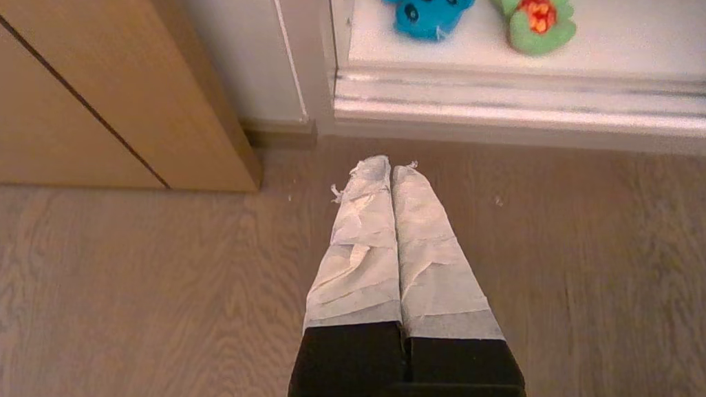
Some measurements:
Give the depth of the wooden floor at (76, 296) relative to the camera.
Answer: 687 millimeters from the camera.
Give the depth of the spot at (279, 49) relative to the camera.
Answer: 585 millimeters from the camera.
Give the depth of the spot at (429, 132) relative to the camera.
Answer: 763 millimeters from the camera.
